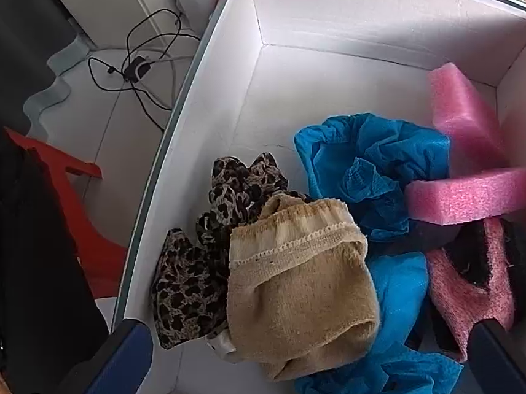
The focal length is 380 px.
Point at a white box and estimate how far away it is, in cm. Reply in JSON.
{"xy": [310, 38], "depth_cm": 27.6}
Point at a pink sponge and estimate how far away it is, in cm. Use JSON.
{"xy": [446, 202], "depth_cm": 17.4}
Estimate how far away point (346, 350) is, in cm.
15.1
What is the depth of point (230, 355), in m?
0.20
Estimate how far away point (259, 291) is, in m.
0.16
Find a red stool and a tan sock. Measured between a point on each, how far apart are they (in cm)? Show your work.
Red stool: pixel (101, 257), depth ≈ 61.0 cm
Tan sock: pixel (303, 310), depth ≈ 15.6 cm
Offset in the image plane ≈ 37.6 cm
Depth offset = 61.0 - 15.6 = 45.4 cm
Total distance = sqrt(offset in the image plane^2 + depth offset^2) = sqrt(37.6^2 + 45.4^2) = 58.9 cm
